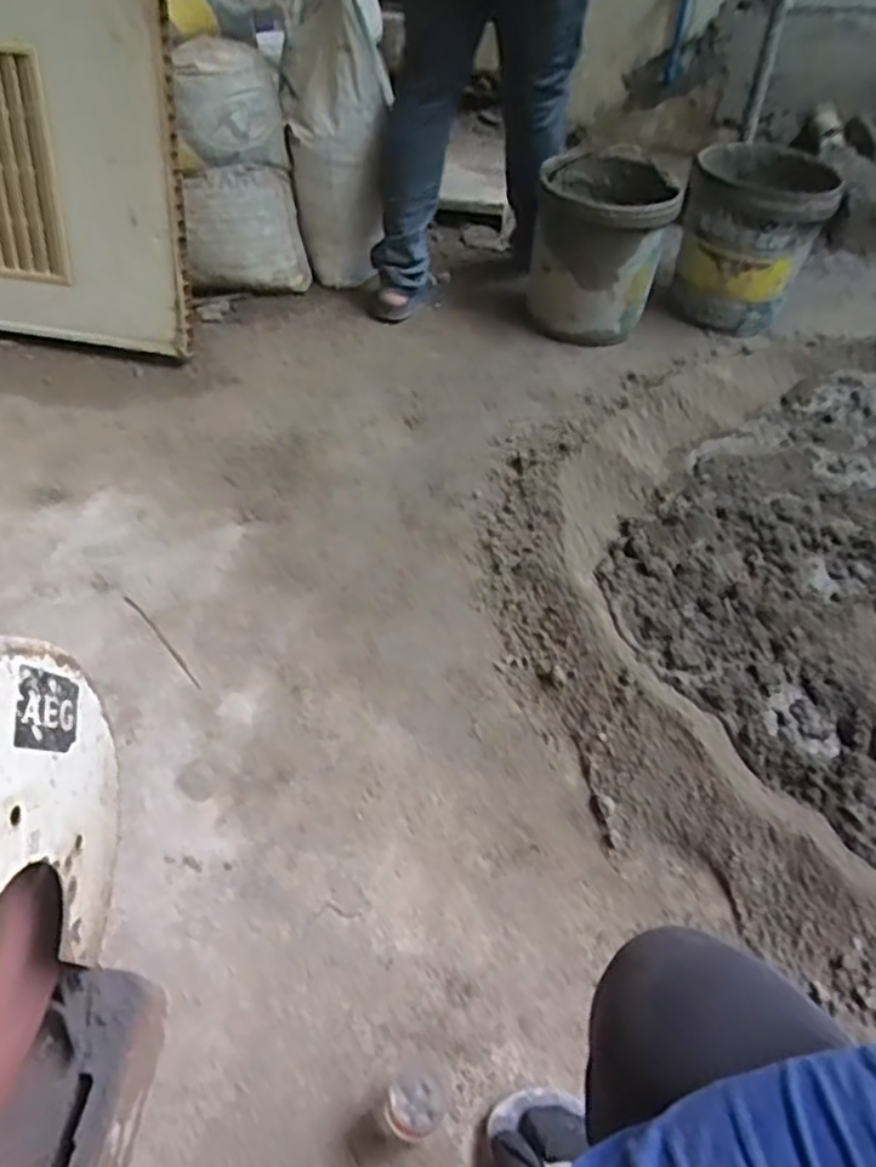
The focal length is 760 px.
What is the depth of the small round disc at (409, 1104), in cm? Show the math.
Endpoints: (412, 1072), (412, 1145)
Real span ≈ 6.8 cm
Span in the image = 1145 - 1072 = 73 px
Depth = focal length · real span / span in the image = 760 · 6.8 / 73 = 70.8 cm
